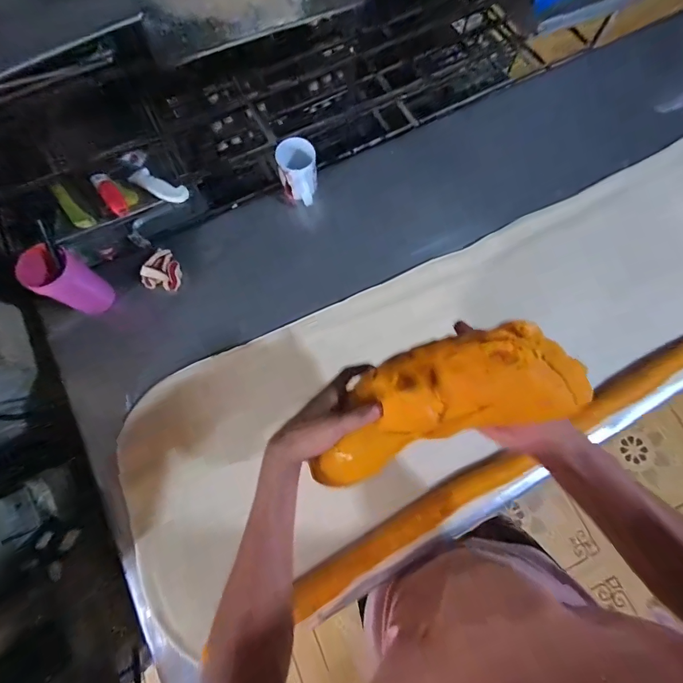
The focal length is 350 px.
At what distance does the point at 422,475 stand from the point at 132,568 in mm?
527

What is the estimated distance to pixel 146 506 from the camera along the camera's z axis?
1.953 ft

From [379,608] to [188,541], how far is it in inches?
13.26

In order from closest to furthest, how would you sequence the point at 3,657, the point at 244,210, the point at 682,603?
the point at 682,603 → the point at 3,657 → the point at 244,210

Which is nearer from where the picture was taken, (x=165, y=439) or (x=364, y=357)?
(x=165, y=439)

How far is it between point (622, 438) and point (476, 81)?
1.45 metres

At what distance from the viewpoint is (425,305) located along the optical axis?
0.86 metres

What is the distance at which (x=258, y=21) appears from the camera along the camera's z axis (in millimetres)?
513

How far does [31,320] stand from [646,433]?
81.62 inches

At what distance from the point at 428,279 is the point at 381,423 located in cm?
52.2

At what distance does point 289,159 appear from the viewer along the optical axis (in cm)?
70.9

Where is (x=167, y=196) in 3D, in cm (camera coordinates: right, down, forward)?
(-32.9, -27.5, 65.8)

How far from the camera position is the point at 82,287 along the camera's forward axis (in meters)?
0.66

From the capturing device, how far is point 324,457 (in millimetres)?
411

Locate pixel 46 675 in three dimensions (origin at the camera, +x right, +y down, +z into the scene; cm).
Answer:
(-48.7, 55.1, 57.4)

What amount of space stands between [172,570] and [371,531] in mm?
343

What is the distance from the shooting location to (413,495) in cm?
64.0

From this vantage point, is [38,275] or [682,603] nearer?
[682,603]

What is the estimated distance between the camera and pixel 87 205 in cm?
67.5

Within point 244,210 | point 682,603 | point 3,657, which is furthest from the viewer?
point 244,210

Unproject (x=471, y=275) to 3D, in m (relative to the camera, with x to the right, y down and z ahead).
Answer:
(0.399, -0.203, 1.068)

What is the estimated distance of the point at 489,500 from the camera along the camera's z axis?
0.58 m

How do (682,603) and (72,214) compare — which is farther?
(72,214)
